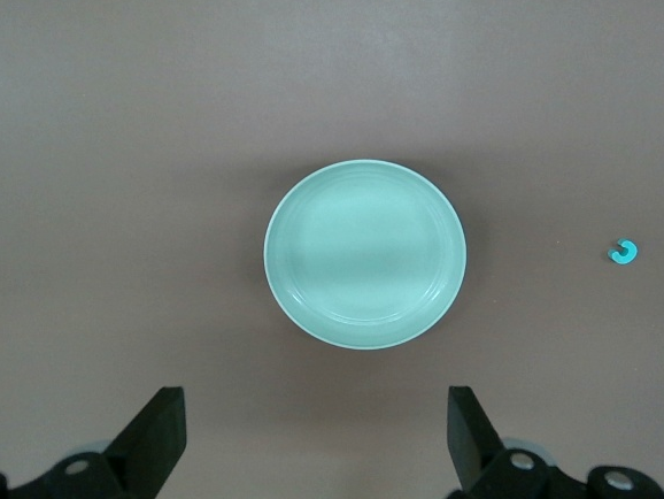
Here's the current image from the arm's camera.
Input: Is the breadth of the green plate smaller than 8 centimetres? Return a boolean.
Output: false
